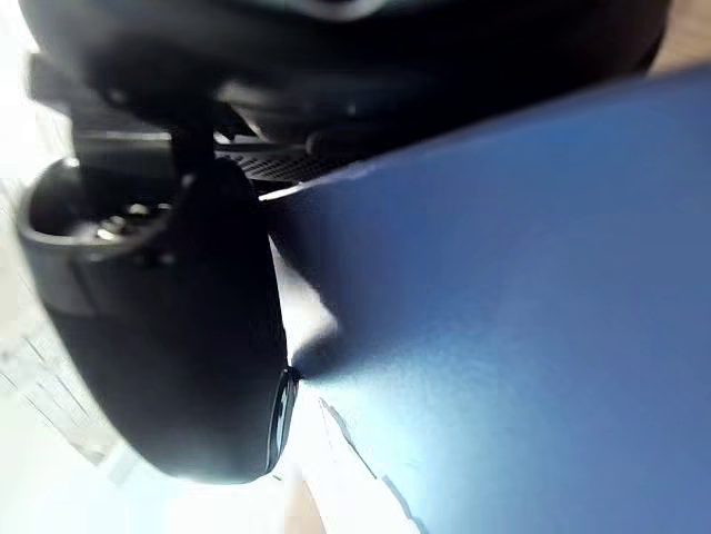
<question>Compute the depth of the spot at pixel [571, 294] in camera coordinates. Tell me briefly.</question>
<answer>Roughly 3.3 centimeters.</answer>
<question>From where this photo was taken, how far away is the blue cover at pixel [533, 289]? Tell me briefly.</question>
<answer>Roughly 3.5 centimeters from the viewpoint.</answer>
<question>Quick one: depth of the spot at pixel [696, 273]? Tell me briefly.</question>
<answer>Looks like 2.6 centimeters.</answer>
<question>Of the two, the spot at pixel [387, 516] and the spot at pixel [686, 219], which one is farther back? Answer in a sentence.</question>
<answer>I think the spot at pixel [387, 516].</answer>
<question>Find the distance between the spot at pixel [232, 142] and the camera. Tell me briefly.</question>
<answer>Around 6.5 centimeters.</answer>
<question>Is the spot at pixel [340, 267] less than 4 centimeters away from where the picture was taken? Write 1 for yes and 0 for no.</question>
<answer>0</answer>
